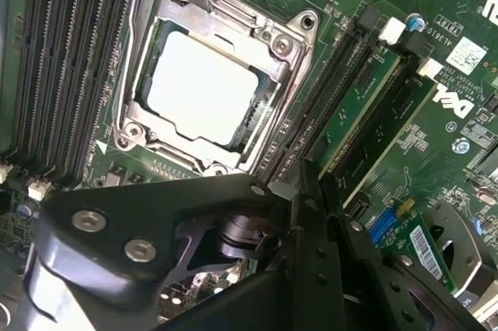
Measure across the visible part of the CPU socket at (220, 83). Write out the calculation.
Real size: about 7.7 cm
Endpoints: (127, 61), (291, 100)
Size in pixels = sqrt((291 - 127)^2 + (100 - 61)^2) = 169 px
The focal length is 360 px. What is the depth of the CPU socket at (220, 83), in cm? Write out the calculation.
Distance = focal length * real size / size in pixels = 360 * 7.7 / 169 = 16.4 cm
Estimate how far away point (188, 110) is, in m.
0.165
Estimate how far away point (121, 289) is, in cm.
6.9
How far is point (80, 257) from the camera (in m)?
0.068
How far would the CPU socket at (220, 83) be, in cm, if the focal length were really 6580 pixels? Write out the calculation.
Distance = focal length * real size / size in pixels = 6580 * 7.7 / 169 = 299.8 cm
